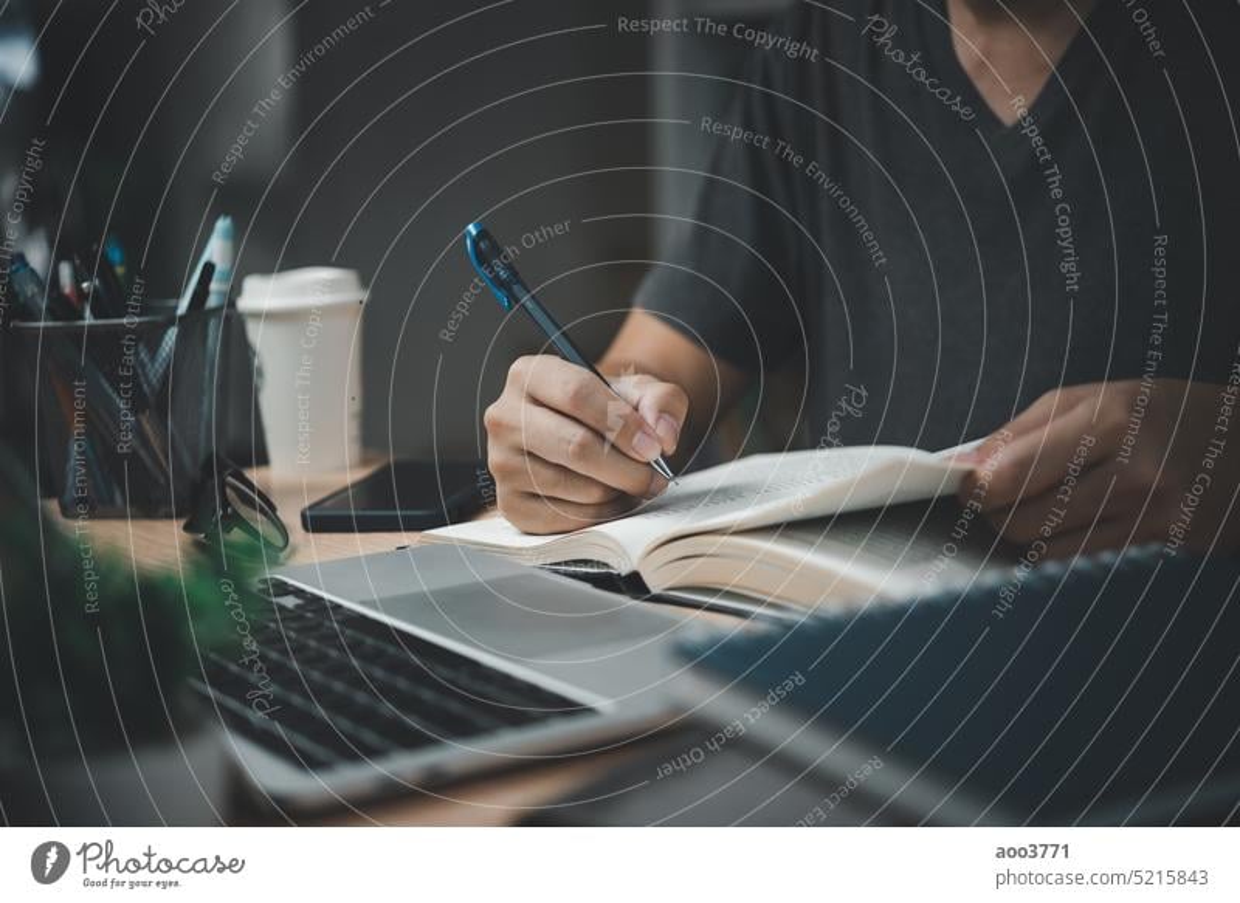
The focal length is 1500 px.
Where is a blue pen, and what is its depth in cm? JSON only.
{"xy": [530, 304], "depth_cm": 65.8}
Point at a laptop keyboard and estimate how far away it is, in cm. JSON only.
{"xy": [361, 686], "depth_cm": 56.0}
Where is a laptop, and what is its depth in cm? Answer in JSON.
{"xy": [433, 672], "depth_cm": 56.4}
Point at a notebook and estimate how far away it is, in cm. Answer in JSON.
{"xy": [768, 527], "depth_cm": 60.6}
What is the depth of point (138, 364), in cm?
64.1
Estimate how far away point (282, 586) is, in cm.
62.2
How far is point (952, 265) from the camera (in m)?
0.737
